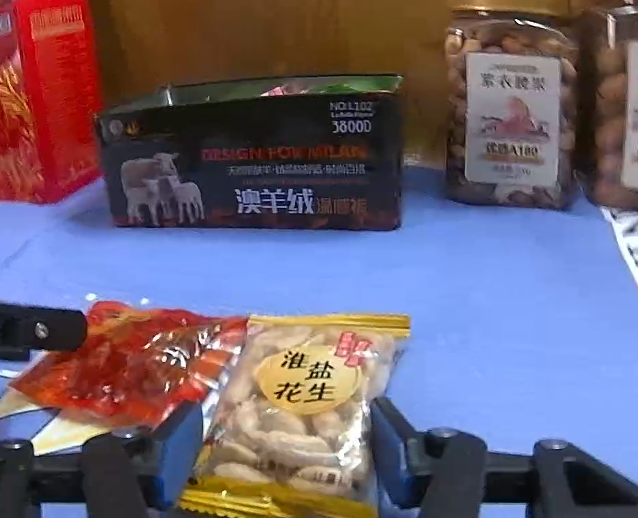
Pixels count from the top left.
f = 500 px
depth of the spot at pixel column 440, row 447
(1) 17.3 cm
(2) 60.4 cm
(3) 32.3 cm
(4) 9.2 cm
Answer: 4
What's the camera's distance to the spot at pixel column 332, row 373?
(1) 24.4 cm
(2) 14.6 cm
(3) 8.7 cm
Answer: 2
Roughly how far is the spot at pixel column 332, row 373 from the spot at pixel column 430, row 126 in the actual scene?
(1) 19.5 cm
(2) 11.2 cm
(3) 33.9 cm
Answer: 3
Is it the spot at pixel column 122, row 225 or the spot at pixel column 38, row 396 that's farther from the camera?
(1) the spot at pixel column 122, row 225
(2) the spot at pixel column 38, row 396
Answer: 1
i need the depth for the spot at pixel column 430, row 126
(1) 43.5 cm
(2) 13.9 cm
(3) 24.6 cm
Answer: 1
What depth does the camera see the spot at pixel column 491, row 495 at?
(1) 8.7 cm
(2) 18.3 cm
Answer: 1
Depth of the spot at pixel column 143, row 223 from the viewer?
(1) 13.9 cm
(2) 21.8 cm
(3) 53.8 cm
(4) 34.2 cm
Answer: 4
